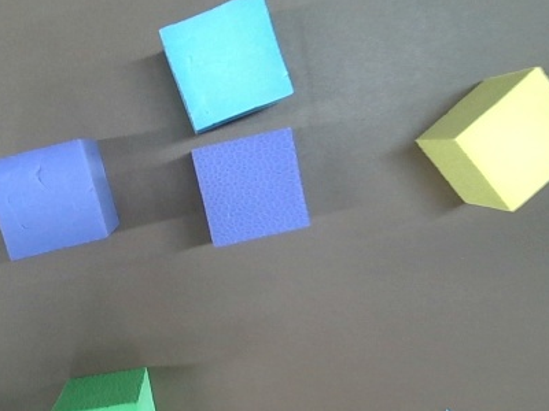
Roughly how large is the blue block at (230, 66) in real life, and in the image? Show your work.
Actual size ≈ 5.9 cm
Endpoints: (209, 11), (248, 112)
Size in pixels = √((248 − 209)² + (112 − 11)²) = 108 px
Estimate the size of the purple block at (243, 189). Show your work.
Actual size ≈ 5.9 cm
Endpoints: (203, 198), (299, 177)
Size in pixels = √((299 − 203)² + (198 − 177)²) = 98 px
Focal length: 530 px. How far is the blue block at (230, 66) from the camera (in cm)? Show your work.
Depth = focal length × actual size ÷ size in pixels = 530 × 5.9 ÷ 108 = 29.0 cm
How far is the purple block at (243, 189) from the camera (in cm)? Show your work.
Depth = focal length × actual size ÷ size in pixels = 530 × 5.9 ÷ 98 = 31.9 cm
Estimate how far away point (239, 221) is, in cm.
31.9
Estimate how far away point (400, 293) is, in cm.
39.4
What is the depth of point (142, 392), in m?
0.362
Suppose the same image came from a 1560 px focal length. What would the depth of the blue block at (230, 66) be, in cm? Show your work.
Depth = focal length × actual size ÷ size in pixels = 1560 × 5.9 ÷ 108 = 85.2 cm
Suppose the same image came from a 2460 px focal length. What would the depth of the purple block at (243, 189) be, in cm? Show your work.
Depth = focal length × actual size ÷ size in pixels = 2460 × 5.9 ÷ 98 = 148.1 cm
